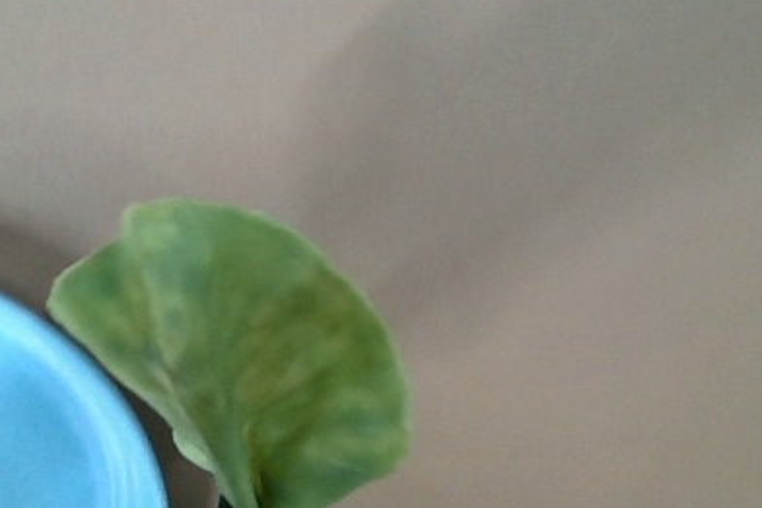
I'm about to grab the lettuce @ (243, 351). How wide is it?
0.047 m
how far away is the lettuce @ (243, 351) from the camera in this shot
About 0.152 m from the camera.
